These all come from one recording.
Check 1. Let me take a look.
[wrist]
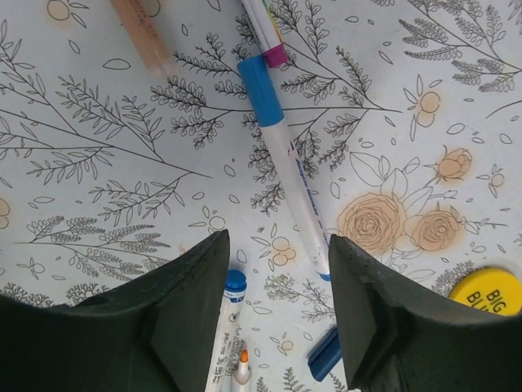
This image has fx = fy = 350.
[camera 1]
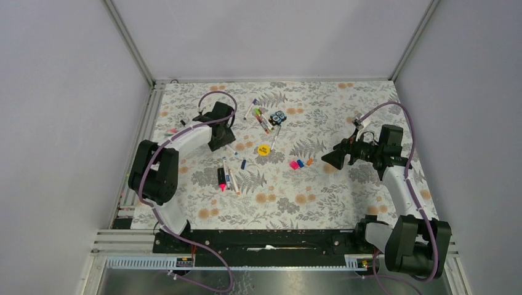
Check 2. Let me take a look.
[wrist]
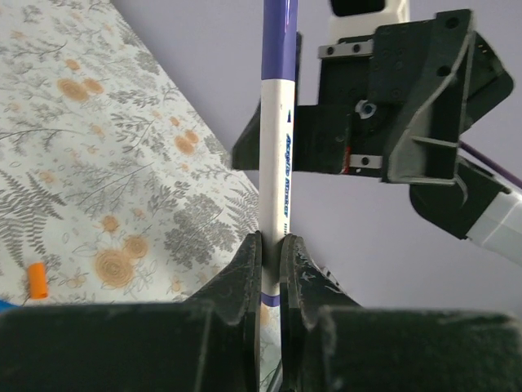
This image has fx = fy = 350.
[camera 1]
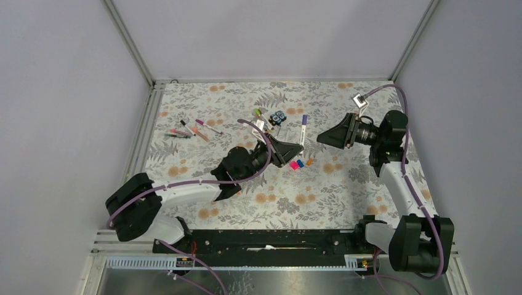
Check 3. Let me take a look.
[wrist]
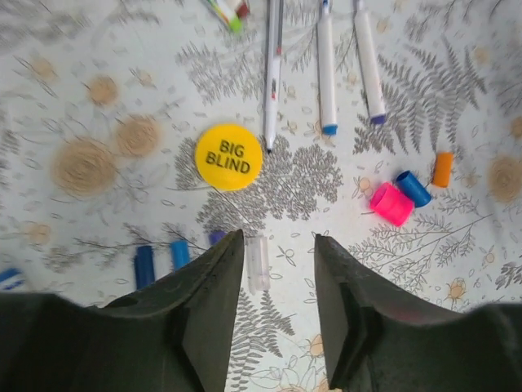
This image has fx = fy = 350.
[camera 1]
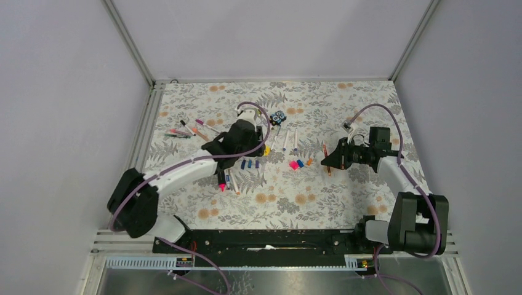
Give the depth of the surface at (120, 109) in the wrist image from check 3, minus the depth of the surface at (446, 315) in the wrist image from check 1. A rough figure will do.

7 in

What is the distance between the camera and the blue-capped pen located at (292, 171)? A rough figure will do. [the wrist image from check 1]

7 in

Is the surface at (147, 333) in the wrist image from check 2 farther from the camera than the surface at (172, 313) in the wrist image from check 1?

No

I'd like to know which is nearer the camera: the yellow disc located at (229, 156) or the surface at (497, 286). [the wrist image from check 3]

The yellow disc located at (229, 156)

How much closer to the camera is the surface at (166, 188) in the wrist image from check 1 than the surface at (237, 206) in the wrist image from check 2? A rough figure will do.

18 in

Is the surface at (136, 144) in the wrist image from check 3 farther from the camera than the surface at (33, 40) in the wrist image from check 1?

Yes

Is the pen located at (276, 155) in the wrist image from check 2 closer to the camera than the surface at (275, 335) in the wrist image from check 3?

Yes

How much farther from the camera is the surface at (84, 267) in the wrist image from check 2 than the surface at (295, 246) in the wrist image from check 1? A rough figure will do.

7 in

